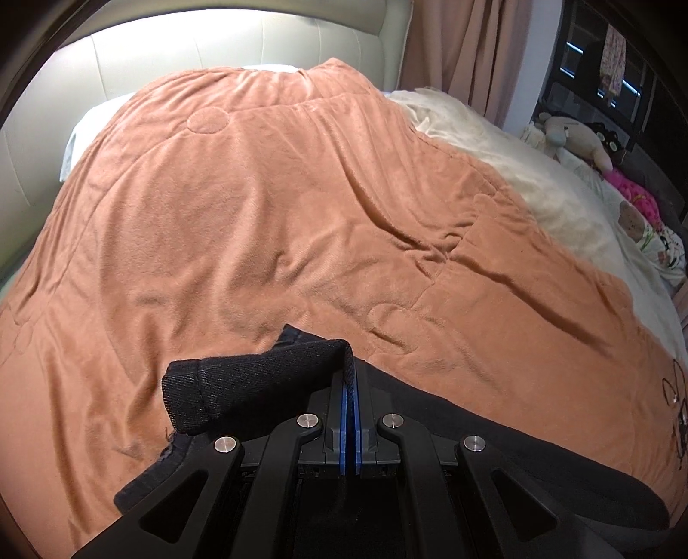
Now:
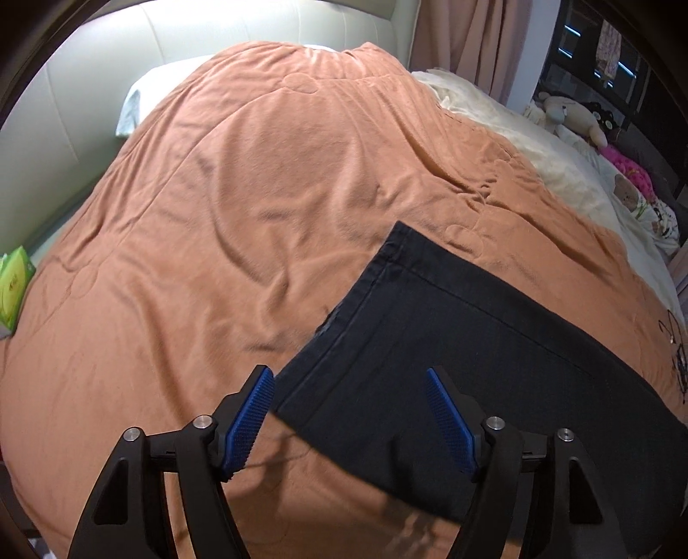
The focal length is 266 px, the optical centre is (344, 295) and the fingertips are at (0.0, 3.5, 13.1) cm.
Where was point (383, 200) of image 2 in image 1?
[285, 272]
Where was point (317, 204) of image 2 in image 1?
[198, 284]
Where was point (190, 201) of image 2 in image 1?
[89, 274]
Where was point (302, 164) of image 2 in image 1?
[185, 233]
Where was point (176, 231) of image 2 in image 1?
[80, 306]
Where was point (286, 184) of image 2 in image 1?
[164, 261]
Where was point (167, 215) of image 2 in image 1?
[75, 287]
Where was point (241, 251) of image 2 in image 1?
[115, 343]
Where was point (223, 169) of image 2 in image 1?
[105, 245]
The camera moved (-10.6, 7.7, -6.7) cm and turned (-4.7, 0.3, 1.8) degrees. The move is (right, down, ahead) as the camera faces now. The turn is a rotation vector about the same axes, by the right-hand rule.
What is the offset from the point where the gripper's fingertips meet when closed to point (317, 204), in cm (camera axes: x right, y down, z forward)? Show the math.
In image 1: (198, 284)
Lens distortion: too large to triangulate
Depth by eye ~ 27.7 cm
Right of the camera ~ -3.0 cm
Down from the camera ~ -9.9 cm
Offset = (right, down, depth) - fingertips = (-3.0, -9.9, 27.7) - (0.0, 3.5, 13.1) = (-3.0, -13.4, 14.6) cm
Between the fingers? no
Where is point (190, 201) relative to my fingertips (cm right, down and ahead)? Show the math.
In image 1: (89, 274)
Lens distortion: too large to triangulate
Depth by eye ~ 24.5 cm
Right of the camera ~ -17.0 cm
Down from the camera ~ -10.4 cm
Offset = (right, down, depth) - fingertips = (-17.0, -10.4, 24.5) - (0.0, 3.5, 13.1) = (-17.0, -13.9, 11.4) cm
Between the fingers? no
